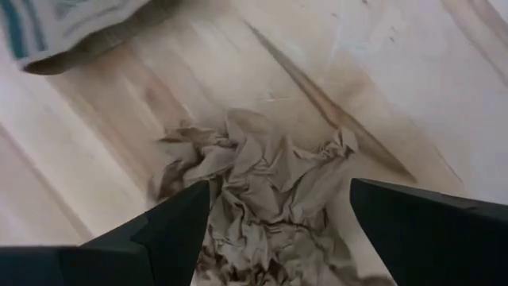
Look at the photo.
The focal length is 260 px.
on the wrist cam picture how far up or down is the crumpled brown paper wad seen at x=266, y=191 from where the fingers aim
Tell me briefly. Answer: Around 0.2 cm down, I think.
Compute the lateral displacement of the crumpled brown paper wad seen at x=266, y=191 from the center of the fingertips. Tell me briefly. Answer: I'd say 0.6 cm to the left.
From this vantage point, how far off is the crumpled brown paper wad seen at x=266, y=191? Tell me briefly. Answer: I'd say 11.1 cm.
